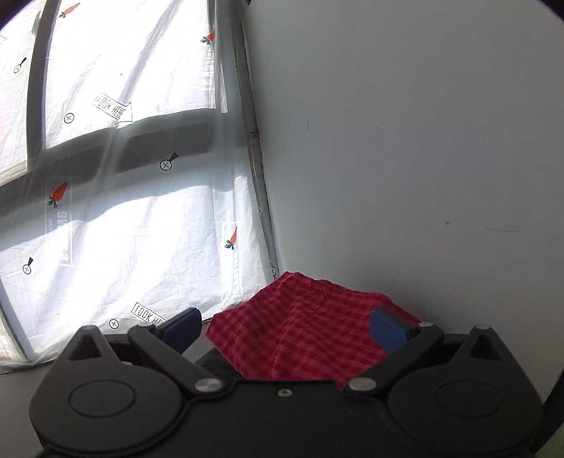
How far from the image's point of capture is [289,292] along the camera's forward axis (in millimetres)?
380

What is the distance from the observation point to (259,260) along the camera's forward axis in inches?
28.87

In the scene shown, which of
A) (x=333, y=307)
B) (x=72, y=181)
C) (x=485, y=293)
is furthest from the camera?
(x=72, y=181)

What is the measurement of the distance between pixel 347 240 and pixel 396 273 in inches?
4.45

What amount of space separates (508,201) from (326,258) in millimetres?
364

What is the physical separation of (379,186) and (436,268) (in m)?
0.134

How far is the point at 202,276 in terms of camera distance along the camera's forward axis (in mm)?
674

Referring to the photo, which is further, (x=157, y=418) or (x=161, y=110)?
(x=161, y=110)

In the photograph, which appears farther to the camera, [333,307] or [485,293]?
[333,307]

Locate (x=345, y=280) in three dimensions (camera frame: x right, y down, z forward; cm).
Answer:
(10.7, 6.8, 46.8)

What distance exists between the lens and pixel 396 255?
34.1cm

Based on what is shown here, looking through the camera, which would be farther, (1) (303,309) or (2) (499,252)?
(1) (303,309)

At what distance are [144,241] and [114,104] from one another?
1.183ft

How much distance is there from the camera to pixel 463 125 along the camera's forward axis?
201 mm

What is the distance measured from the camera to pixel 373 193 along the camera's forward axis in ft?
1.162

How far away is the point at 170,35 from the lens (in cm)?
48.6

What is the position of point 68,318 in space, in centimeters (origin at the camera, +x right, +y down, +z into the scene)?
(-60.5, 20.8, 51.7)

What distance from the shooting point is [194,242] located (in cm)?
64.6

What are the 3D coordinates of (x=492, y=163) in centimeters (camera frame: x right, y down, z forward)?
(19.6, -7.6, 18.5)

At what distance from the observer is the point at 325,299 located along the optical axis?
0.350m

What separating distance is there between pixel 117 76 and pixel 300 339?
71.1cm

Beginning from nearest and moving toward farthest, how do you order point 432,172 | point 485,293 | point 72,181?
1. point 485,293
2. point 432,172
3. point 72,181

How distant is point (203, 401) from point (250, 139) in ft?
2.236
